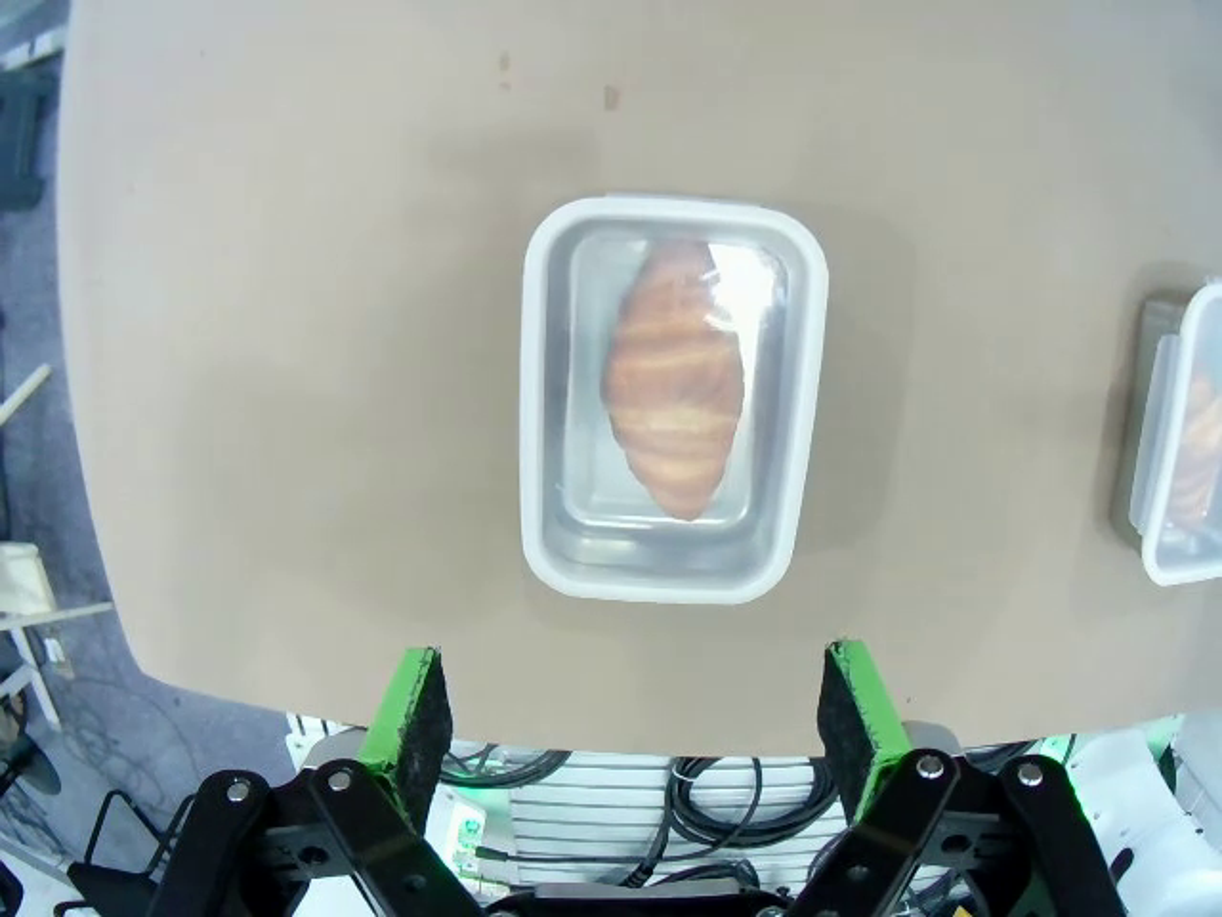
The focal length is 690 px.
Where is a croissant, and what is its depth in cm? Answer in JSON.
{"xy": [673, 373], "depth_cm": 31.4}
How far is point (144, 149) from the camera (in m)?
0.32
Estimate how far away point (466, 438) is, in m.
0.38
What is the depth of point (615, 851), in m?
0.68
